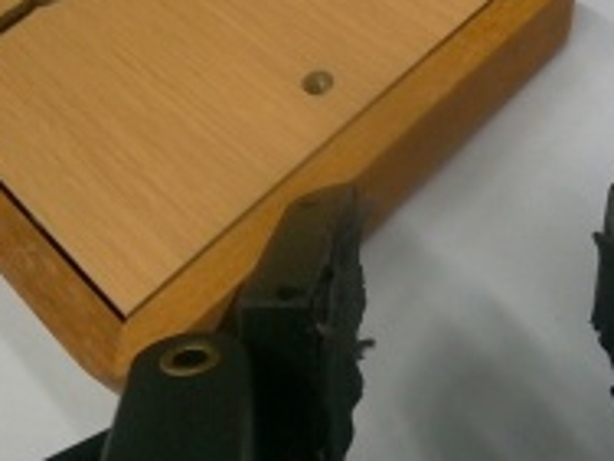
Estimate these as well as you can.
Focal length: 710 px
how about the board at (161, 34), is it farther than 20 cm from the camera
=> no
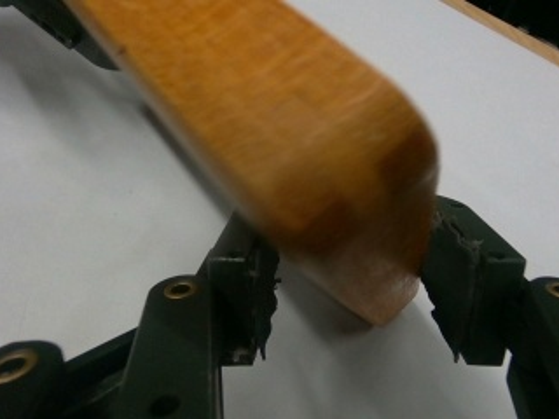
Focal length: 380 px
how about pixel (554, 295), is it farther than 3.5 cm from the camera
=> yes
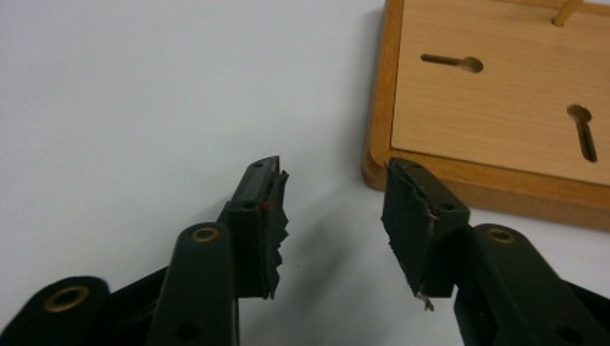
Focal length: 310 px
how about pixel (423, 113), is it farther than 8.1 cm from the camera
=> yes
